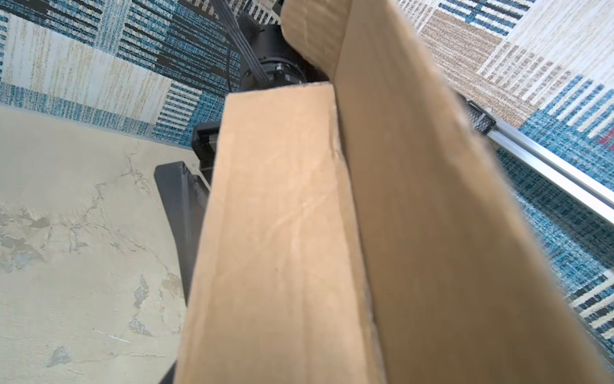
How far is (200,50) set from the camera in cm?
57.8

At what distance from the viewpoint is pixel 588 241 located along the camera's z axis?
46.4 centimetres

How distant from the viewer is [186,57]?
22.48 inches

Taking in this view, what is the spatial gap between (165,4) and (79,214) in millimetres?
379

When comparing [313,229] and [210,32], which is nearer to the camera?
[313,229]

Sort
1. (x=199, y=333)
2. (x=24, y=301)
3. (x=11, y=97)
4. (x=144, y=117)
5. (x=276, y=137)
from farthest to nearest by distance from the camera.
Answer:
(x=144, y=117), (x=11, y=97), (x=24, y=301), (x=276, y=137), (x=199, y=333)

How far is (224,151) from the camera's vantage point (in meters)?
0.099

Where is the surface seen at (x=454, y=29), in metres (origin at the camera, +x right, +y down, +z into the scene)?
(0.294, -0.307, 0.603)

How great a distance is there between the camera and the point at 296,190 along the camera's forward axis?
88 millimetres

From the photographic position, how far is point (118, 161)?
1.498ft

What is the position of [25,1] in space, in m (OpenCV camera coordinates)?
(-0.429, -0.273, 0.395)

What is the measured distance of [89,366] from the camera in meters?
0.249

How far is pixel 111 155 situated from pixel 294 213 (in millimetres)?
502

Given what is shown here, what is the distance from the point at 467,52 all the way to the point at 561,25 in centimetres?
13.0

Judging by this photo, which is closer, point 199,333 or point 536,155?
point 199,333

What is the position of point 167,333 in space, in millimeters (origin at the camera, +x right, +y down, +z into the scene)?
(-160, 151, 313)

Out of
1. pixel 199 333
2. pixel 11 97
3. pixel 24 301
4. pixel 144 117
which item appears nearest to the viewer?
pixel 199 333

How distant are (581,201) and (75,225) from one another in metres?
0.667

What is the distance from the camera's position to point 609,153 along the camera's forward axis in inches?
17.87

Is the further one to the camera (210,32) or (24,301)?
(210,32)

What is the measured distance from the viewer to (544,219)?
1.632 ft

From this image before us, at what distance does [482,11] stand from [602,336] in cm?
53.7
